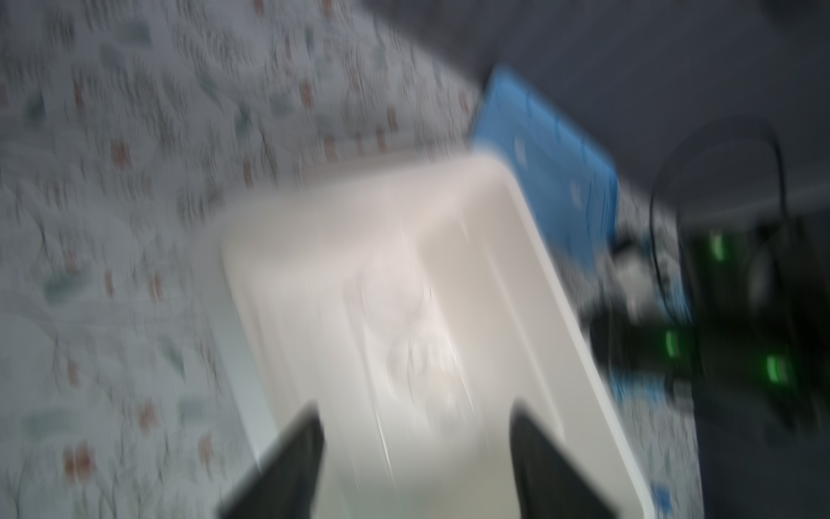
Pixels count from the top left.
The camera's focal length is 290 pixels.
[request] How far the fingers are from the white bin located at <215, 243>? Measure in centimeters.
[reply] around 13.1 cm
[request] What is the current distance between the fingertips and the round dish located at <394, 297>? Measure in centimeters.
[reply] around 27.1 cm
